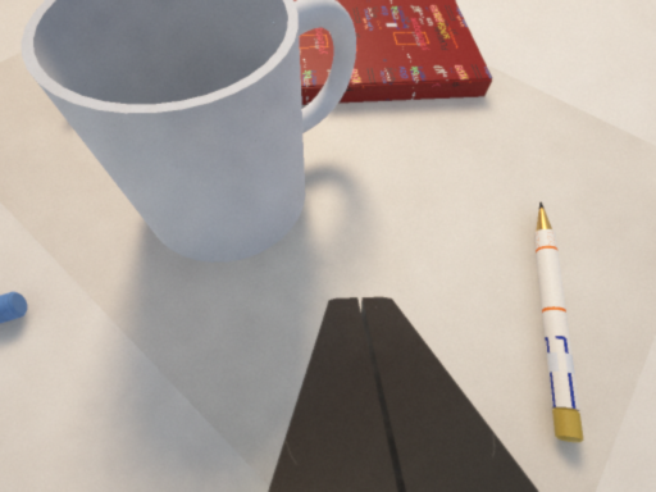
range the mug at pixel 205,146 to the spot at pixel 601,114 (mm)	230
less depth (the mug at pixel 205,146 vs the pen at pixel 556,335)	mug
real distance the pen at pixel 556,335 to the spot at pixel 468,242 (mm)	51
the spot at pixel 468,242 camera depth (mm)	167
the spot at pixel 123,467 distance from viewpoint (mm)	122
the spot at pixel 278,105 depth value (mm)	107
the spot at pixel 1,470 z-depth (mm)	120
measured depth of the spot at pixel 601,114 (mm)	212
